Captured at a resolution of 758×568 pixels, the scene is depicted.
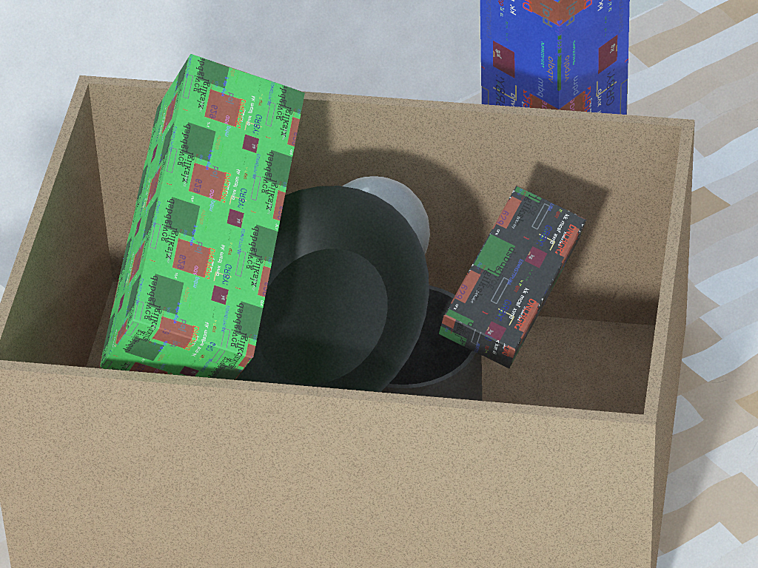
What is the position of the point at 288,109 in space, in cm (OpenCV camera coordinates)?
(-5.3, -10.2, 187.8)

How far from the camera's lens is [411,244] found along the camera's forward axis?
1.861m

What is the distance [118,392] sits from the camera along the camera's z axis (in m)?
1.801

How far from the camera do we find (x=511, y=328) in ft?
6.138

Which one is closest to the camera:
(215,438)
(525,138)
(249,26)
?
(215,438)

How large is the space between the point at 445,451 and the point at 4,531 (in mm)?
308

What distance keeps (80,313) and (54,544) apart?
17.8 centimetres

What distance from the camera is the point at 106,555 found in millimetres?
1897

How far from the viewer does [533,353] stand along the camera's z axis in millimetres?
2037

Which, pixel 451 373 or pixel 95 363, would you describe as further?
pixel 95 363

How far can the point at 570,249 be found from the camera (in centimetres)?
190.1

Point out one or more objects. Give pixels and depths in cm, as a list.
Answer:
- box [204, 225]: 182.4 cm

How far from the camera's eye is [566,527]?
182.0cm

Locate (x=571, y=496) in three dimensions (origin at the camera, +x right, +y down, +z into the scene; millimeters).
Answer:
(108, 119, 1802)

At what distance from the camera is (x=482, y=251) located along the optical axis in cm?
189.2

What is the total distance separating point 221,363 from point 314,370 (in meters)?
0.085

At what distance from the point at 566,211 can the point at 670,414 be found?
13.8 centimetres

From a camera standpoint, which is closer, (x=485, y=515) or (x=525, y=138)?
(x=485, y=515)
